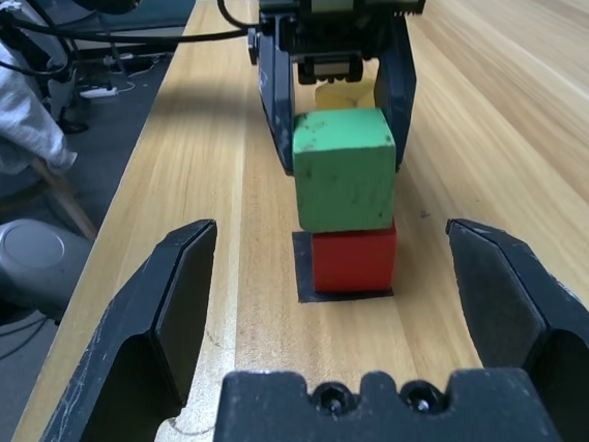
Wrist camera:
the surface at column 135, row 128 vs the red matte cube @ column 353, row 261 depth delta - 159.5 cm
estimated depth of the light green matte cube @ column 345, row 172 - 16.2 cm
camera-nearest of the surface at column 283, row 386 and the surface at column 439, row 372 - the surface at column 283, row 386
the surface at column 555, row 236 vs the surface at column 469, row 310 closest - the surface at column 469, row 310
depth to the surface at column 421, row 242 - 23.5 cm
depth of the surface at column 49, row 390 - 17.3 cm
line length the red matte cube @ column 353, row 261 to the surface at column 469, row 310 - 9.2 cm
